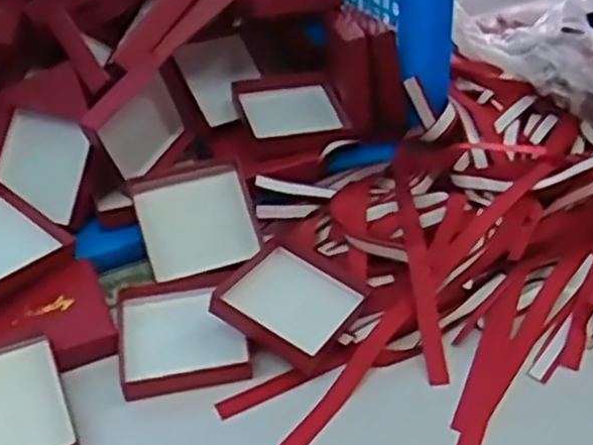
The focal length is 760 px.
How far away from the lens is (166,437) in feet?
1.710

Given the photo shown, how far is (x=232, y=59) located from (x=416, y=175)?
0.227 m

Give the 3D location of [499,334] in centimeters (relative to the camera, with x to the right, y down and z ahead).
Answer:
(15.8, 8.7, 57.5)

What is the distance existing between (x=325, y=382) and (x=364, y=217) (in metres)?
0.149

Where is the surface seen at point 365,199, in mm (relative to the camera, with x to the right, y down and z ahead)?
(59, -20, 646)

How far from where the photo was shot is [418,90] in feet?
2.112

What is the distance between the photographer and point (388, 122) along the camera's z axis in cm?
70.4

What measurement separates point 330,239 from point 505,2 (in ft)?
1.414

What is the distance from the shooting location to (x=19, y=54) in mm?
743

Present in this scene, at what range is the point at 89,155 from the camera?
0.649 m

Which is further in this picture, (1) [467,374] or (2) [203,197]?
(2) [203,197]

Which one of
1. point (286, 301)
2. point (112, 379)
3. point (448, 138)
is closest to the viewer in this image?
point (112, 379)

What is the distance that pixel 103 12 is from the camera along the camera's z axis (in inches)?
27.99

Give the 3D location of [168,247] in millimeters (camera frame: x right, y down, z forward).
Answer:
(-104, 21, 637)

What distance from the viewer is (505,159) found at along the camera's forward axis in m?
0.664

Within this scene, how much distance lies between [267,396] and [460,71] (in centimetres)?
37.9

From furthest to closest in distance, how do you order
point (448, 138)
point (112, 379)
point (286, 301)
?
point (448, 138), point (286, 301), point (112, 379)

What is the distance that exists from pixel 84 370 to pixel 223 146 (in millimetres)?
250

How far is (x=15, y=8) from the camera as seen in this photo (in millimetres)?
743

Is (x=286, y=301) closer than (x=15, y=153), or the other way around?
(x=286, y=301)

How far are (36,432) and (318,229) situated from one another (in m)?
0.261

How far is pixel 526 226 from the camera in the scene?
639mm
